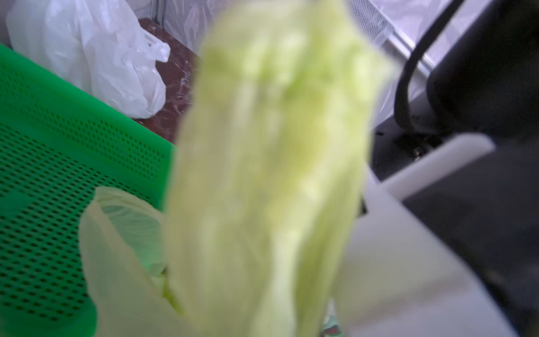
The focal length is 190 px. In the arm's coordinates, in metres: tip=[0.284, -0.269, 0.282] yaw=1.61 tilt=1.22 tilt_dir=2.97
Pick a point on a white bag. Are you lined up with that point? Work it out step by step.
White bag: pixel (96, 58)
Spot straight below the gripper: (180, 315)
Gap right in the image ~ -0.207 m
Gap up in the image ~ 0.258 m
Image right, in the arm's axes = (cos(yaw), sin(yaw)) = (cos(1.61), sin(1.61)) = (-0.039, 0.999)
Image up, in the arm's axes = (-sin(yaw), cos(yaw)) = (-0.999, -0.039)
Move = gap right * image right + gap up * image up = -0.207 * (-0.039, 0.999) + 0.258 * (-0.999, -0.039) = (-0.250, -0.217) m
New position = tip + move = (0.284, -0.269) + (-0.250, -0.217) = (0.034, -0.486) m
Length of the move = sqrt((-0.250)**2 + (-0.217)**2) = 0.331 m
Lined up (within 0.02 m)? 0.331 >= 0.02, so no
